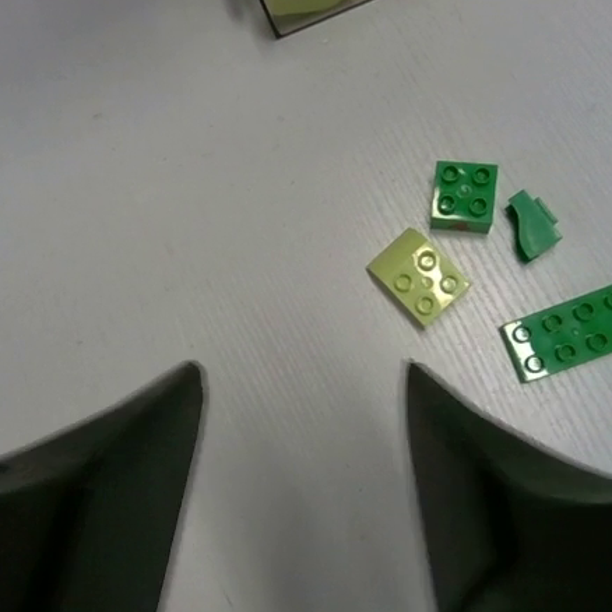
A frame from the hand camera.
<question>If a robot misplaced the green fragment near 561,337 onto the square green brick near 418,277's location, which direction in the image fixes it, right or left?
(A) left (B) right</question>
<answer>(B) right</answer>
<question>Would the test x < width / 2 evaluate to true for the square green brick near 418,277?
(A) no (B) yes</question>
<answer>(A) no</answer>
